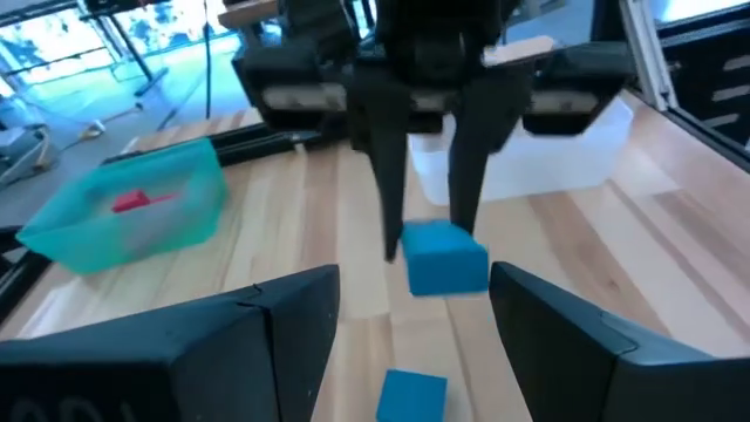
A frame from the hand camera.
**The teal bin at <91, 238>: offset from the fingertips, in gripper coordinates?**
Left by 31.4cm, down by 10.3cm, forward by 26.7cm

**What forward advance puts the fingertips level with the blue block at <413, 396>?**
7.8cm

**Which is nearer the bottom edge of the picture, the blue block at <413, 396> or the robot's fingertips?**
The blue block at <413, 396>

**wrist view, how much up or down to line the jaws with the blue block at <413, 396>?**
Down by 12.3cm

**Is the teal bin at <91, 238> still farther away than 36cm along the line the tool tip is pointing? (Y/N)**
N

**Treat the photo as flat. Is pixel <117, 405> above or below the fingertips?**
Below

